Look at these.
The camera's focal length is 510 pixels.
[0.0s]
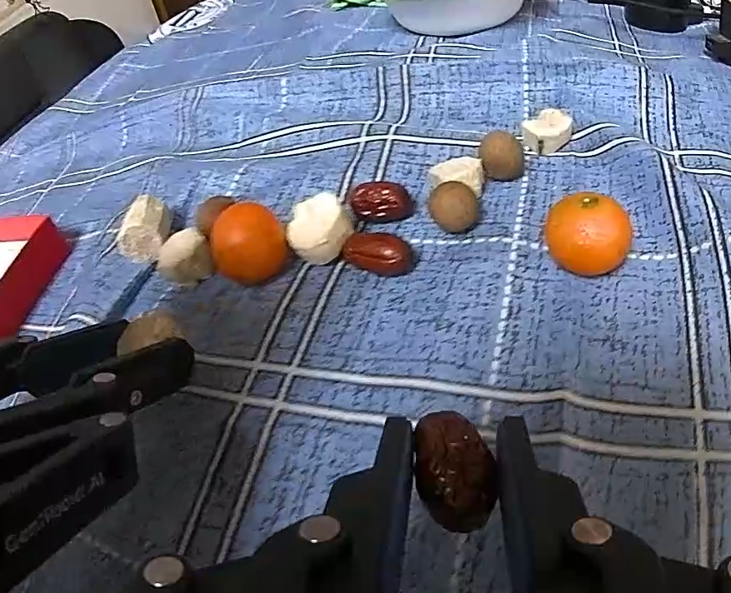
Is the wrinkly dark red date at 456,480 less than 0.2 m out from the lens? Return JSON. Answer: {"answer": true}
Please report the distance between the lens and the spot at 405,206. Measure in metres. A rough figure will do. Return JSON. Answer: {"answer_m": 0.21}
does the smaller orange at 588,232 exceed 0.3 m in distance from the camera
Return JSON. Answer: {"answer": false}
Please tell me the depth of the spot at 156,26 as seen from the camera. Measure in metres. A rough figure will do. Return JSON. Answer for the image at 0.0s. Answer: {"answer_m": 1.38}
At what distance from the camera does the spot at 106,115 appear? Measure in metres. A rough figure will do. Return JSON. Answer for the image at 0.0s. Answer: {"answer_m": 0.44}
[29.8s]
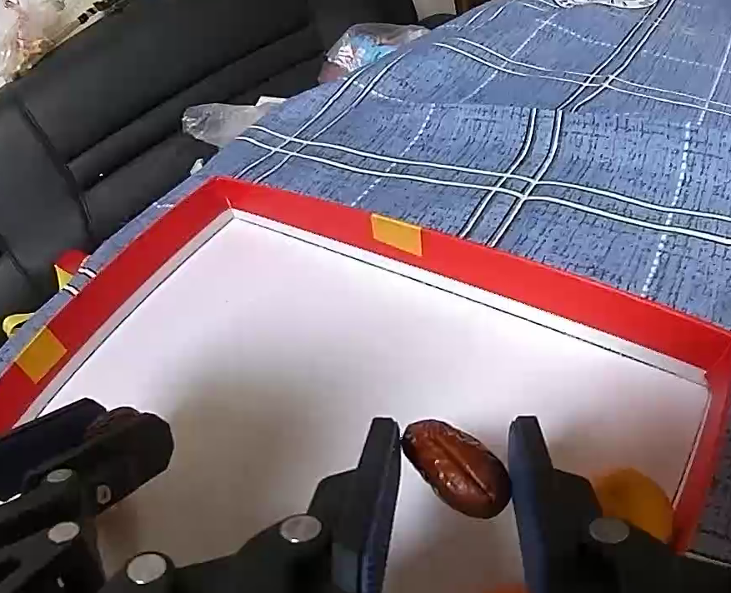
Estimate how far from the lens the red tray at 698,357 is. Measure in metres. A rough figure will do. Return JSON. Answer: {"answer_m": 0.13}
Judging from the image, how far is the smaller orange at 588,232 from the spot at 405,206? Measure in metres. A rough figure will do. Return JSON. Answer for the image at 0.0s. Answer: {"answer_m": 0.08}
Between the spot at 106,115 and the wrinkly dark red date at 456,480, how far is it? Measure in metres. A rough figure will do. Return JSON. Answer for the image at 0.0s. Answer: {"answer_m": 0.49}
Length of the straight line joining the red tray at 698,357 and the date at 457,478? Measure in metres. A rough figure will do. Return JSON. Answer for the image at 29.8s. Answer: {"answer_m": 0.09}
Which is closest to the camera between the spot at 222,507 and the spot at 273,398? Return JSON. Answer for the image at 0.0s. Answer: {"answer": "spot at 222,507"}
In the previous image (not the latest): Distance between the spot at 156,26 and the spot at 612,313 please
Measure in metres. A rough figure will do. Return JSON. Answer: {"answer_m": 1.68}
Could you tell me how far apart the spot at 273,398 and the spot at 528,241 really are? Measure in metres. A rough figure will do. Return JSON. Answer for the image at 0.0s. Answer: {"answer_m": 0.11}
